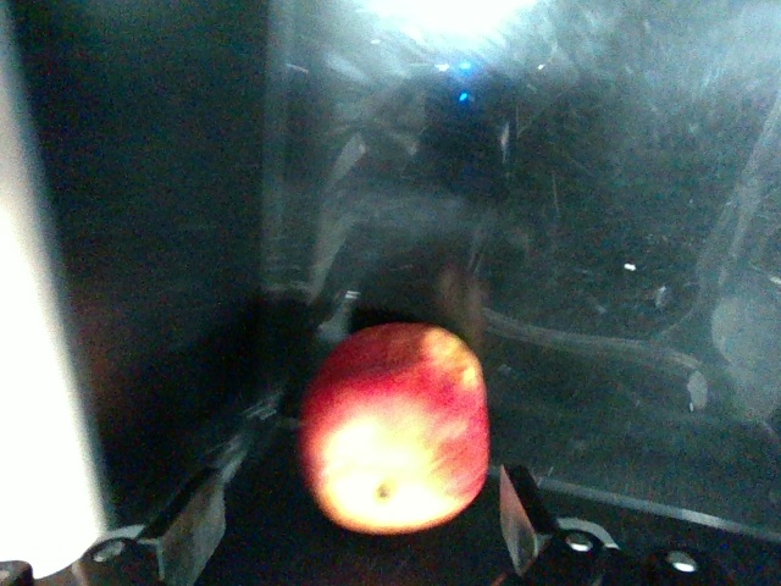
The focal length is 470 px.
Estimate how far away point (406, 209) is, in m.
0.177
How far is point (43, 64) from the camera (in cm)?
9.5
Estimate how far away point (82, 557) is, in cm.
10.2
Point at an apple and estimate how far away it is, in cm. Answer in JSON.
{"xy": [394, 432], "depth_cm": 16.6}
